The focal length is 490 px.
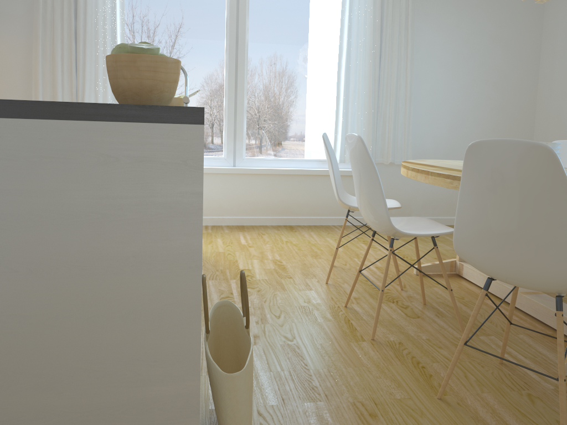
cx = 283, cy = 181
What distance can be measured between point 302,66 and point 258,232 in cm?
163

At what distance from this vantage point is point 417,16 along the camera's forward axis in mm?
4704

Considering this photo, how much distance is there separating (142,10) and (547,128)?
4.03 meters

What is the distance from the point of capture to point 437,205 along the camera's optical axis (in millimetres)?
4950

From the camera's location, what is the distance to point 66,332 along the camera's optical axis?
111 cm

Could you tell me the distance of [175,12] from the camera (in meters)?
4.42

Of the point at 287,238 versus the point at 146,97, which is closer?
the point at 146,97

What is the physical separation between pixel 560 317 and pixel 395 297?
129 centimetres

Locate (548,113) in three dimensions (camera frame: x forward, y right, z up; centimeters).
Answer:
(484, 262, 68)

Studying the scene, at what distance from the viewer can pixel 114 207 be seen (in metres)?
1.10

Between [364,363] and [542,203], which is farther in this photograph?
[364,363]

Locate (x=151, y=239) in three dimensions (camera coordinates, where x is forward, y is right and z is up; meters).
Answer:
(1.12, -0.30, -0.13)

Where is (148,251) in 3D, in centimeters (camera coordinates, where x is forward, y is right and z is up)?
(112, -31, -16)

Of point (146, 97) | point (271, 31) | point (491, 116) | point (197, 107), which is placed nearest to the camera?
point (197, 107)

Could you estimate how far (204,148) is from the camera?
459 centimetres

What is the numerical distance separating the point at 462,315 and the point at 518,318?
0.91 ft

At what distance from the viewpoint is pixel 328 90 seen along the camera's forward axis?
4.73m

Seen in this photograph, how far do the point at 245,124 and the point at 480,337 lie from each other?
298 cm

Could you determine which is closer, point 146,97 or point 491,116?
point 146,97

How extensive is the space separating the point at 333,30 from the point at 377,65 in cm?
54

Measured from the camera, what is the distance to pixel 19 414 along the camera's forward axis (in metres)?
1.11

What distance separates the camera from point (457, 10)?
476 centimetres

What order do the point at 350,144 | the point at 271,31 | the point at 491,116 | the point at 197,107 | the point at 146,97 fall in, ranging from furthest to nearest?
the point at 491,116 → the point at 271,31 → the point at 350,144 → the point at 146,97 → the point at 197,107
